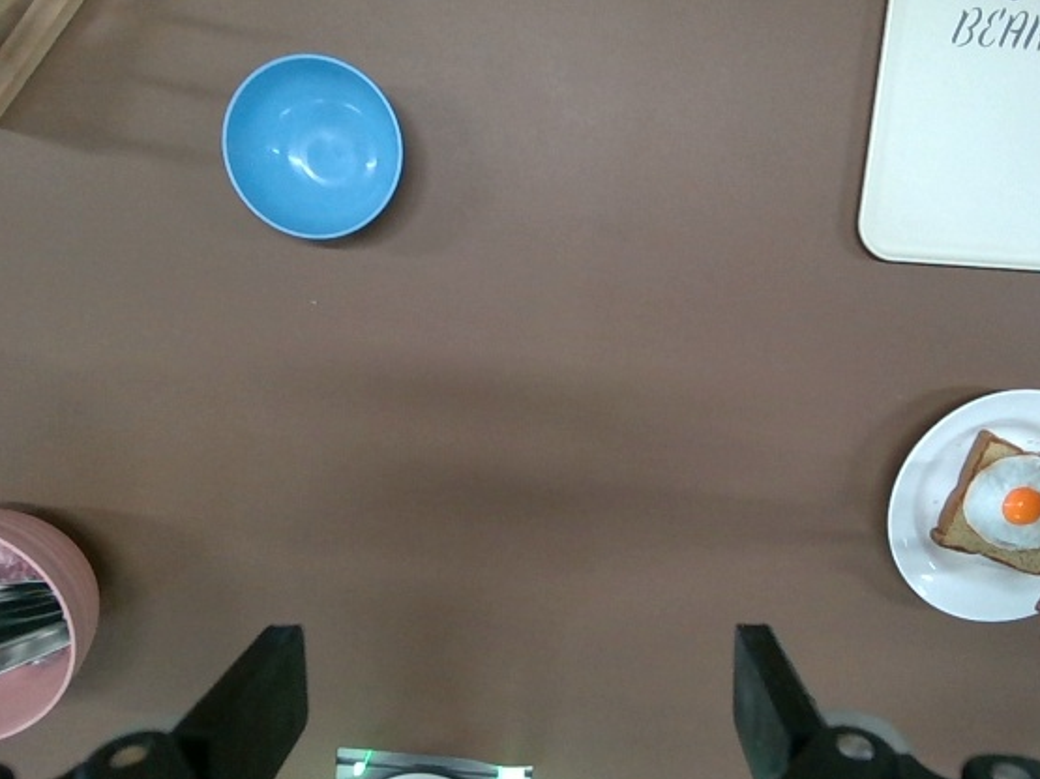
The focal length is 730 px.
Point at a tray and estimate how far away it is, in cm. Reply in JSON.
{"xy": [1014, 156], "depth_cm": 61.1}
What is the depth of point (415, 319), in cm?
62.5
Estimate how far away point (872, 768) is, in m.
0.099
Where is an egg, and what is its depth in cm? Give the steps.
Pixel: (1018, 499)
Edge pixels: (1017, 455), (1017, 549)
Size in pixels = 549 − 455 = 94 px
Physical size ≈ 8.1 cm
Distance from the camera = focal length × physical size / size in pixels = 730 × 8.1 / 94 = 62.9 cm
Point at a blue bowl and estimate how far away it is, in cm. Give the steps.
Pixel: (310, 137)
Edge pixels: (245, 80), (377, 212)
Size in pixels = √((377 − 245)² + (212 − 80)²) = 187 px
Physical size ≈ 13.4 cm
Distance from the camera = focal length × physical size / size in pixels = 730 × 13.4 / 187 = 52.3 cm
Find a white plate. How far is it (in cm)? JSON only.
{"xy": [967, 587], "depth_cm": 67.2}
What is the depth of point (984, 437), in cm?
65.0
